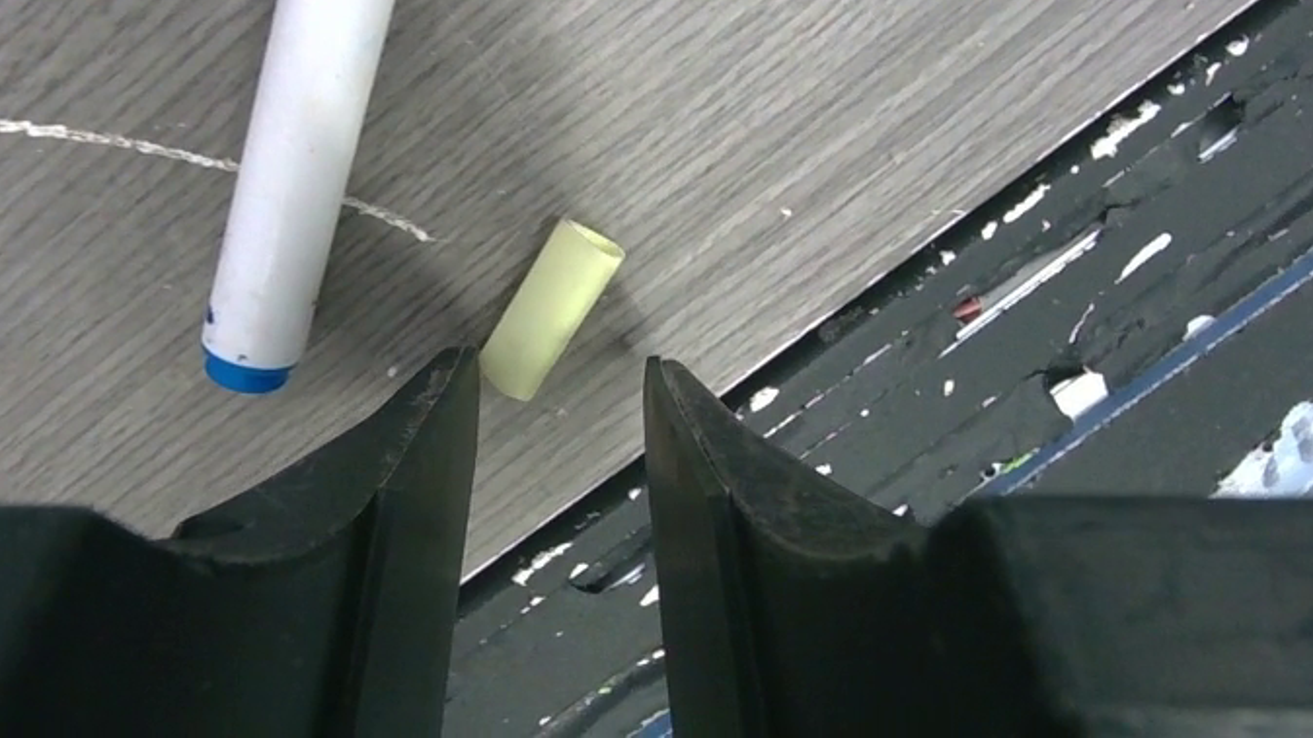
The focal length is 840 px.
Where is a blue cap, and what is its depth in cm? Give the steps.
Position in the image: (244, 378)
Endpoints: (205, 367), (284, 383)
Span in pixels = sqrt((284 - 205)^2 + (383 - 367)^2) = 81 px
Real span: about 1.2 cm
Distance = focal length * real span / span in pixels = 840 * 1.2 / 81 = 12.4 cm
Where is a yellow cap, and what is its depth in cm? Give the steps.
Position in the image: (577, 261)
Endpoints: (496, 386), (595, 233)
Span in pixels = sqrt((595 - 496)^2 + (386 - 233)^2) = 182 px
Real span: about 3.3 cm
Distance = focal length * real span / span in pixels = 840 * 3.3 / 182 = 15.2 cm
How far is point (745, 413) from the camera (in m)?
0.168
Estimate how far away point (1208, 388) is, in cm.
19.1
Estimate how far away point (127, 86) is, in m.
0.121
